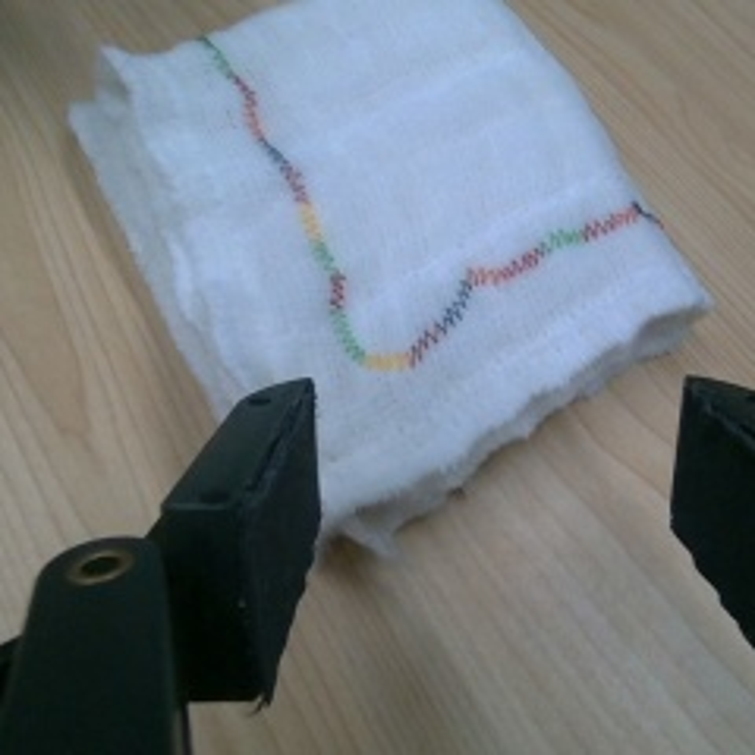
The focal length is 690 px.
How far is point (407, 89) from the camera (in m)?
0.184
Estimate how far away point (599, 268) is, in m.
0.171
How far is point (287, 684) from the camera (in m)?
0.135
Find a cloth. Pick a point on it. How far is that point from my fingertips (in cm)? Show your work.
Where the fingertips would meet: at (493, 417), depth ≈ 11.2 cm
Cloth: at (401, 243), depth ≈ 16.3 cm
Ahead = object depth - fingertip depth = 16.3 - 11.2 = 5.1 cm
Right of the fingertips ≈ -1.8 cm
Down from the fingertips ≈ -3.8 cm
Total distance = √(ahead² + right² + down²) = √(5.1² + (-1.8)² + (-3.8)²) = 6.6 cm
